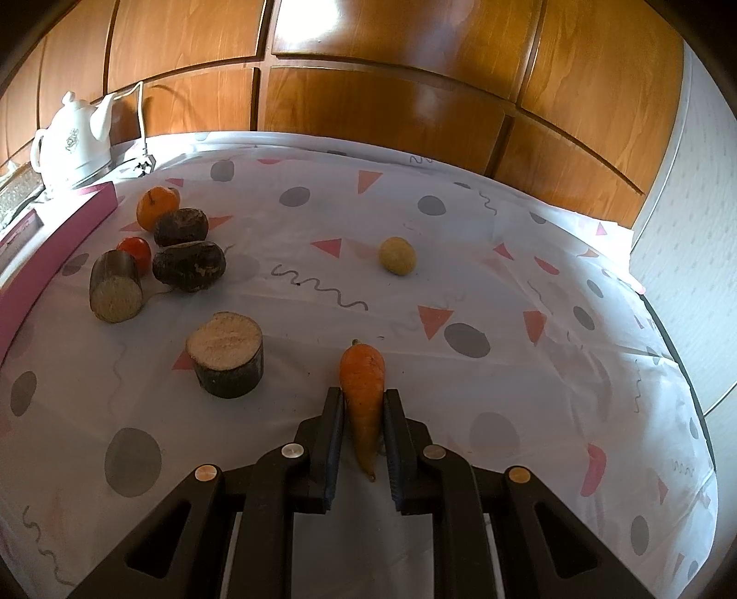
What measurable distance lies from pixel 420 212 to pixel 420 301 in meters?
0.13

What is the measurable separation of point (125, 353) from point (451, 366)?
179 millimetres

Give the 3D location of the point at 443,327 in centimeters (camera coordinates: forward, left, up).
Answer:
(17.2, -5.1, -0.3)

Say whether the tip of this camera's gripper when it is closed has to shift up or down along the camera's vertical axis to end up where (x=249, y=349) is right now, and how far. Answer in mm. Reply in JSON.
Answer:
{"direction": "up", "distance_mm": 25}

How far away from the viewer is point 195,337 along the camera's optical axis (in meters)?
0.10

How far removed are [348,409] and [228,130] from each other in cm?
48.1

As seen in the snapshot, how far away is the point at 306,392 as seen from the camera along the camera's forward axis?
0.409 feet

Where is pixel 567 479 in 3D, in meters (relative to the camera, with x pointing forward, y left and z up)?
(0.108, -0.113, -0.087)

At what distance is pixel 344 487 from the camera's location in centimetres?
9.7

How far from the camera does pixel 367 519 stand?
9.0 centimetres

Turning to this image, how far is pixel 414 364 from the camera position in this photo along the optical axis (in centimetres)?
14.8

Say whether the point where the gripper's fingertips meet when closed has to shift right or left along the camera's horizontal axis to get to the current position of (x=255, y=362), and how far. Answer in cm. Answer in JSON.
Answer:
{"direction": "left", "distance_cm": 4.5}

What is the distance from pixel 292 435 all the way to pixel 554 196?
0.55 metres

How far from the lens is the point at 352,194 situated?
0.882ft

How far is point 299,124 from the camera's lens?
0.36m

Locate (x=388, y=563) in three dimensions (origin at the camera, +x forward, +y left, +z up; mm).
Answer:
(77, -10, -90)

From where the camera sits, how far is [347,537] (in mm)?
83

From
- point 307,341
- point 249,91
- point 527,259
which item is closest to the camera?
point 307,341

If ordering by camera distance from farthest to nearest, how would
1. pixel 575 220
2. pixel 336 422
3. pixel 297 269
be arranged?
pixel 575 220 > pixel 297 269 > pixel 336 422

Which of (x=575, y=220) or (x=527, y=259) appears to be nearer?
(x=527, y=259)

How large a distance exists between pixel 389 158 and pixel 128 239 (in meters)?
0.36

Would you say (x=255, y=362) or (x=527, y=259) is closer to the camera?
(x=255, y=362)

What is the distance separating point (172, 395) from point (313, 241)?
152 millimetres

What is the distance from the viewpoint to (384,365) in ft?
0.43

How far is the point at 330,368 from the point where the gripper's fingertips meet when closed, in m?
0.02

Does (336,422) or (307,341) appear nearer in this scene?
(336,422)

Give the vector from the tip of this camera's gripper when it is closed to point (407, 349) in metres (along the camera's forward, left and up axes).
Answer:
(0.025, -0.024, 0.022)
